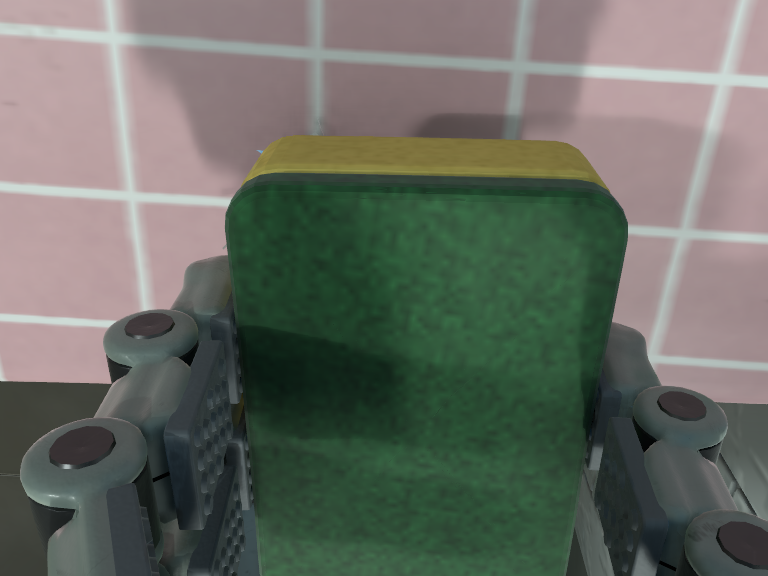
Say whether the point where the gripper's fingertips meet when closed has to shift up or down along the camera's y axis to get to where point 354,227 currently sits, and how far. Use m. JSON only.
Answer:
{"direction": "up", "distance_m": 0.027}

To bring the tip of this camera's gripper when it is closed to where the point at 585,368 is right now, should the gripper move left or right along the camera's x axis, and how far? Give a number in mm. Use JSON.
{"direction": "right", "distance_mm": 28}

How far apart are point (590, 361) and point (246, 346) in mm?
59

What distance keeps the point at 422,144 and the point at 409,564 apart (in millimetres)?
85

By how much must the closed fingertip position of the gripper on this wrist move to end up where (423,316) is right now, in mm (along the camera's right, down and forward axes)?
(0, -13, -27)

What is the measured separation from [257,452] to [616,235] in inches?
2.97

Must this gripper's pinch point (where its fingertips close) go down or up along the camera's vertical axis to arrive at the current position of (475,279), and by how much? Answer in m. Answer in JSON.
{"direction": "up", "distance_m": 0.019}

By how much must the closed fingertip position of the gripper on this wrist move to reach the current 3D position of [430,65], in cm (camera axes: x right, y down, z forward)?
(0.5, -7.2, 2.9)

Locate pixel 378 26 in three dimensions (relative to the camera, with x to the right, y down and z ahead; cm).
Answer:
(-0.1, -6.3, 16.9)

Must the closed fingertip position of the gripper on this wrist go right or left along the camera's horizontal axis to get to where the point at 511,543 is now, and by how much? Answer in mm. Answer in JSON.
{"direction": "right", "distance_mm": 19}

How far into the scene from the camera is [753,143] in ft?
0.59

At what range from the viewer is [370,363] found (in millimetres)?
123

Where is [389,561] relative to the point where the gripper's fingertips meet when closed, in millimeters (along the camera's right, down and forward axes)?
(-5, 39, 0)

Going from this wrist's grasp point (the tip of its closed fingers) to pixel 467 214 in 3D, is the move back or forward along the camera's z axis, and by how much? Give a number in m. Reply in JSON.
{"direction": "back", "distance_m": 0.035}

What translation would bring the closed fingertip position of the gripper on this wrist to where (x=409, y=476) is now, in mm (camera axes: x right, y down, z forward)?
(-2, 19, -10)

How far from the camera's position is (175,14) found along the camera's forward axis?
0.17 metres

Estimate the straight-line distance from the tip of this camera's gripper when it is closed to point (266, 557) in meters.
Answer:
0.05

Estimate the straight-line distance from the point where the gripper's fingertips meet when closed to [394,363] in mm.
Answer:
23

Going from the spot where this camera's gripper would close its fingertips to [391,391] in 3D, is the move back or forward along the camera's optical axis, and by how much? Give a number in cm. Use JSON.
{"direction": "back", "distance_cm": 1.9}

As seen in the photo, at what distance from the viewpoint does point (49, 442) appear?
0.09m
